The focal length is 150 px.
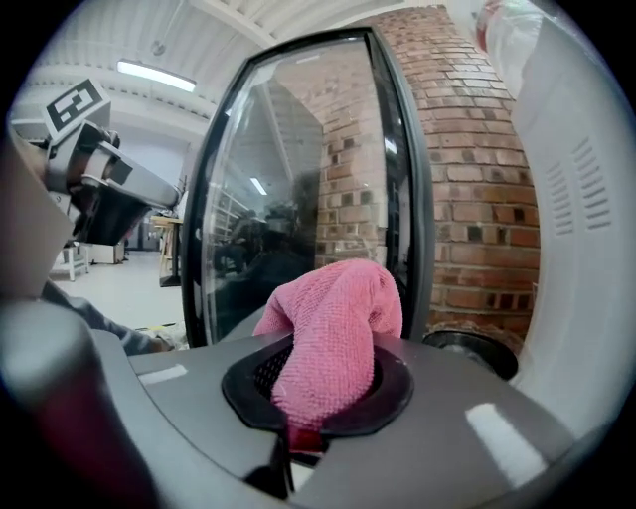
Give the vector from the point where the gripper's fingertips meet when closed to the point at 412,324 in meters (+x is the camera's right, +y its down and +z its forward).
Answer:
(0.097, 0.018, 0.017)

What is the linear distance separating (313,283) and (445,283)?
46.1 cm

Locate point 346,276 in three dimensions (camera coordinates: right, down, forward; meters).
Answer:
(0.013, 0.013, 0.076)

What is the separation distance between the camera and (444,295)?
35.3cm

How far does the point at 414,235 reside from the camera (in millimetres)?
124

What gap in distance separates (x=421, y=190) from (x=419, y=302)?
10.4 centimetres

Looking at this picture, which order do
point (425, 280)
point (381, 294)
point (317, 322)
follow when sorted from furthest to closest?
point (425, 280)
point (381, 294)
point (317, 322)

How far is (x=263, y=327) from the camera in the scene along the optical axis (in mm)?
104

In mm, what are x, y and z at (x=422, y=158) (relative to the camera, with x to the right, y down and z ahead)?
(101, -91, 117)

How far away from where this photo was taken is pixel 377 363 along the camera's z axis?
0.216 feet

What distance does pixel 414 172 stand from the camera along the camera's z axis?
0.121m

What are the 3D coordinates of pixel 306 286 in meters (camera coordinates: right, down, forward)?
(-0.008, 0.021, 0.087)

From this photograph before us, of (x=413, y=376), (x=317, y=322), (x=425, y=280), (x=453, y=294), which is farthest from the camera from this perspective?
(x=453, y=294)

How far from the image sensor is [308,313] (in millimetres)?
74

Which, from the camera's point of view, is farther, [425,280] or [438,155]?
[438,155]

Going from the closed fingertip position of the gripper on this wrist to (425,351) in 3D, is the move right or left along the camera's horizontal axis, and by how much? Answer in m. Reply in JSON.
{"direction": "right", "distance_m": 0.060}

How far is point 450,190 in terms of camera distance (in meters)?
0.345

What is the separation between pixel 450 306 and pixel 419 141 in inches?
17.64

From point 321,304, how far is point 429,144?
1.961 feet

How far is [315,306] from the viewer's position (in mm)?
74

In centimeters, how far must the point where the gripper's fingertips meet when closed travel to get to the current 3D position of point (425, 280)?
10.7

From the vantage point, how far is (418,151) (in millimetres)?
118

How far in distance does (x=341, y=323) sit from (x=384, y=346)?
3.3 centimetres

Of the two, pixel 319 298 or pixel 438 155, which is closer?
pixel 319 298

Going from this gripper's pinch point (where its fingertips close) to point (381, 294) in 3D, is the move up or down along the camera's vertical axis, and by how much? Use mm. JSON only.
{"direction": "up", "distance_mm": 26}
